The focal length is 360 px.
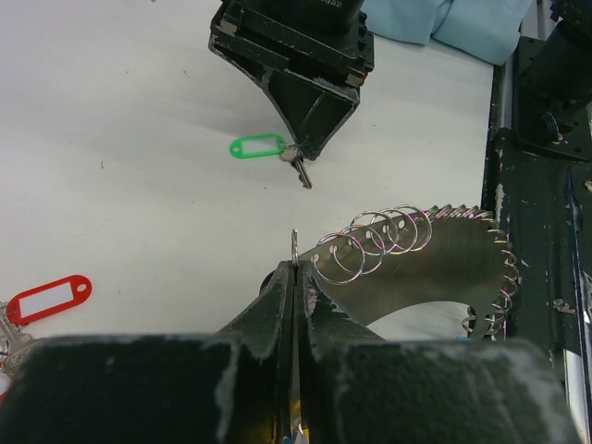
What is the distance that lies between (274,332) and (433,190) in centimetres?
26.2

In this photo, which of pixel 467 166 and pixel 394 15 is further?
pixel 394 15

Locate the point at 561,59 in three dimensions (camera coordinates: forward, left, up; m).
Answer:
(0.333, -0.242, 0.151)

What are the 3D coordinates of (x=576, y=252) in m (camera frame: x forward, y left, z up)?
(0.274, -0.211, -0.024)

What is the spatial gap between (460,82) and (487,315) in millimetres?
281

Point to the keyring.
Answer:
(293, 248)

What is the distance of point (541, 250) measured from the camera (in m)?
0.276

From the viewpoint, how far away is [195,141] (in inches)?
12.52

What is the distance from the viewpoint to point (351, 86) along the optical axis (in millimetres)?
230

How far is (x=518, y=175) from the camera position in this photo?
317 millimetres

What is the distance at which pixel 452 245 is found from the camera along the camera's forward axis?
0.178 metres

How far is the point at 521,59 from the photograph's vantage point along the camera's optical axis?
405mm

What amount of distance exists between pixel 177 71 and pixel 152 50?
1.92 inches

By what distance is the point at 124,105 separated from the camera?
1.106 ft

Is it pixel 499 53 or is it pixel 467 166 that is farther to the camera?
pixel 499 53

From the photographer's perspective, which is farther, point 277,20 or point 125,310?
point 125,310

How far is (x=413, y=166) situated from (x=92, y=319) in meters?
0.273

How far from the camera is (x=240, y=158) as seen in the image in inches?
12.21
